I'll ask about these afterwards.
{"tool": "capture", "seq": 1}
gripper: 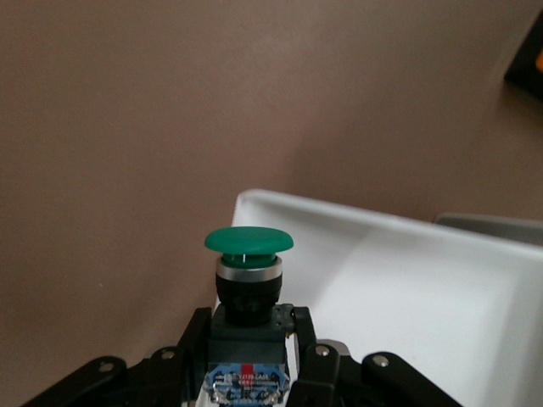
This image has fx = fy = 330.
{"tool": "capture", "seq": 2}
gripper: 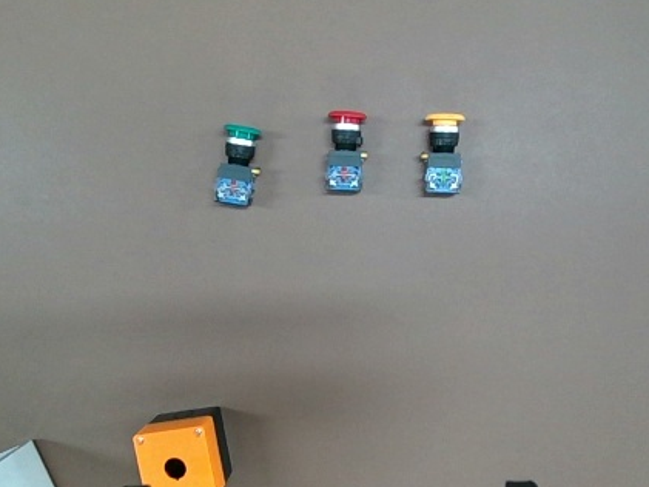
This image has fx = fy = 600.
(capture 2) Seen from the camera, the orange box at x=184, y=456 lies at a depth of 0.582 m.
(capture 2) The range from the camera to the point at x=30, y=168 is 0.645 m.
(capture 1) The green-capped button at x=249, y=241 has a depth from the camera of 0.134 m.
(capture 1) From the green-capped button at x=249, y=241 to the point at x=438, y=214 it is 0.227 m.
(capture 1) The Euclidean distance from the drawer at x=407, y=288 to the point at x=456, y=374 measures 0.068 m.
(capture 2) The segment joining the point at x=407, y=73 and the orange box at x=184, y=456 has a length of 0.440 m.
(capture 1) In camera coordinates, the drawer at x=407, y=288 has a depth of 0.208 m.
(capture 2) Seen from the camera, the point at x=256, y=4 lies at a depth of 0.614 m.
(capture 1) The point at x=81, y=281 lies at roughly 0.270 m from the camera.
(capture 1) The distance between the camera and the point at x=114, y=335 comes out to 0.276 m.
